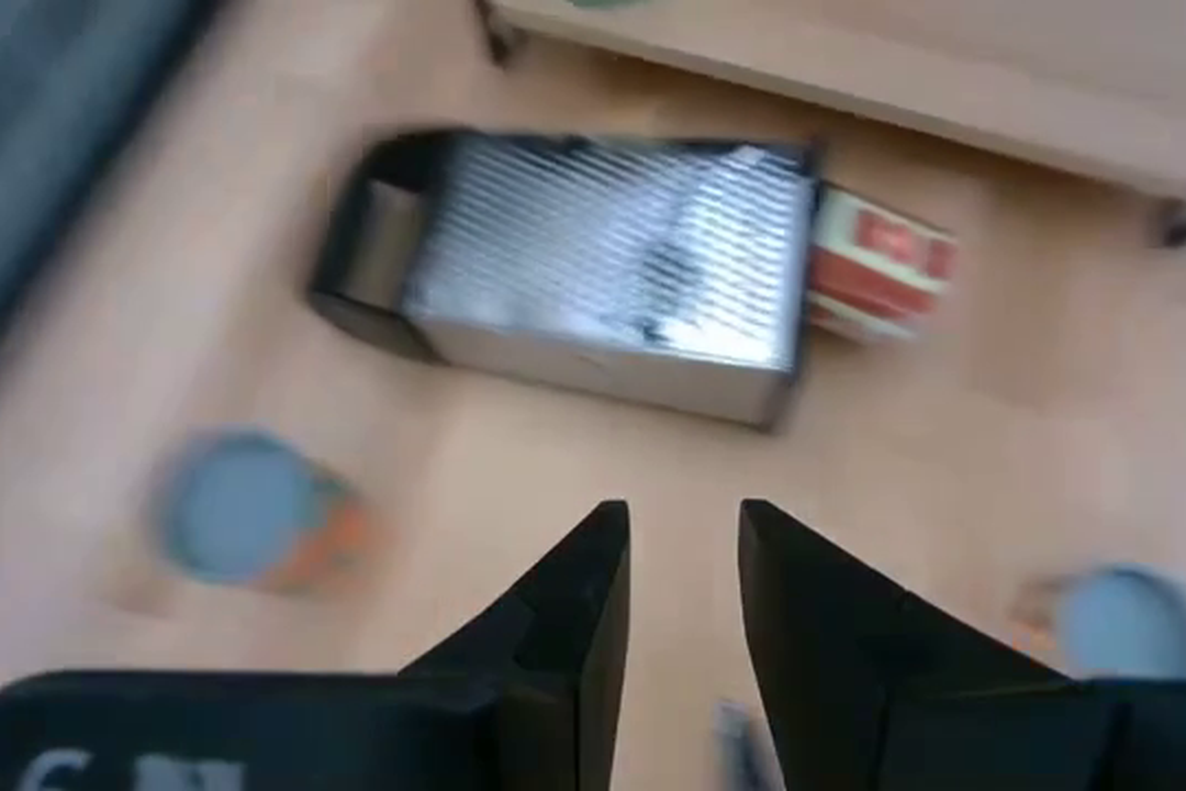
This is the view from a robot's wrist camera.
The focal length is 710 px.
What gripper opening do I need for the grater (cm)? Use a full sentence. For the grater, the width is 12.0 cm.
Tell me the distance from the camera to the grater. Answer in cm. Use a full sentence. In camera coordinates, the grater has a depth of 30.7 cm.
